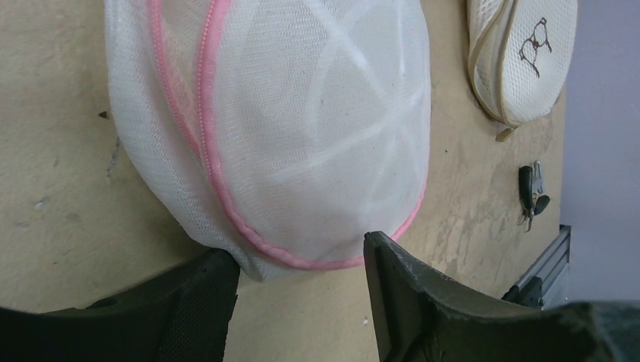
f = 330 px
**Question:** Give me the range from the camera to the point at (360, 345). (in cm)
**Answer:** 21.8 cm

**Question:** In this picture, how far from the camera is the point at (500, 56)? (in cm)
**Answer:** 26.4 cm

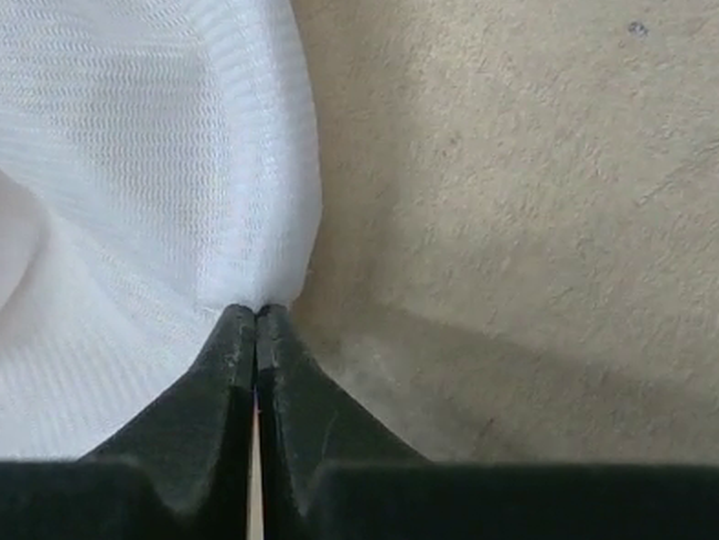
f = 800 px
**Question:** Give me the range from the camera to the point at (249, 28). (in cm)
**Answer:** 13.9 cm

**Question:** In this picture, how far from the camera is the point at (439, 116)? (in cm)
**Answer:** 15.2 cm

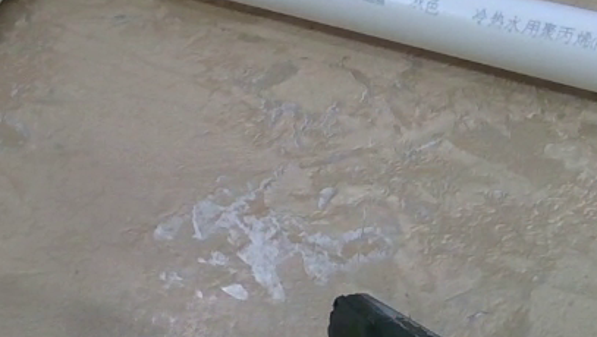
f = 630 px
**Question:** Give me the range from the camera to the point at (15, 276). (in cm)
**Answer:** 19.6 cm

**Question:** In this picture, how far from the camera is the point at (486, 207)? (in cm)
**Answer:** 21.9 cm

